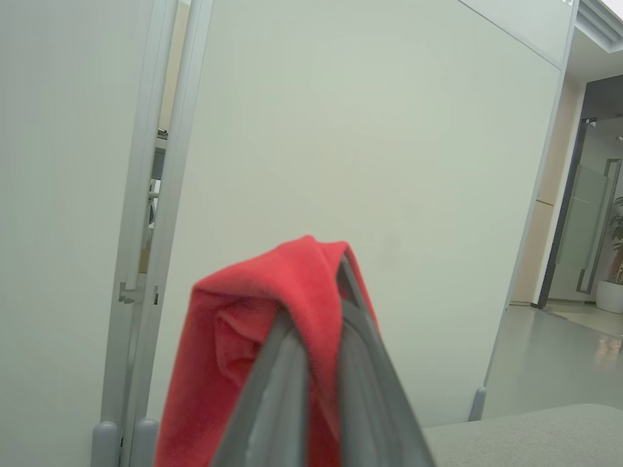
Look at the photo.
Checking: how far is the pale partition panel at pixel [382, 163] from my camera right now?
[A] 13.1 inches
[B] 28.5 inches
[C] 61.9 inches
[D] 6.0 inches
[B] 28.5 inches
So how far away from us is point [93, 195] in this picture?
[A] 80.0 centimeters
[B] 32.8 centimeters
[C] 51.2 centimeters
[C] 51.2 centimeters
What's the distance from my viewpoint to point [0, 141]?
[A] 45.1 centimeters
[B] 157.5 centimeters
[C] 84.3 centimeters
[A] 45.1 centimeters
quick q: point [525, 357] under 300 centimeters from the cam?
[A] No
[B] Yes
[B] Yes
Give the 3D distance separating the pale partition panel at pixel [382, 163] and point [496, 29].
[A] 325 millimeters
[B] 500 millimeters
[B] 500 millimeters
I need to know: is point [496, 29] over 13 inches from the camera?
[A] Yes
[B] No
[A] Yes
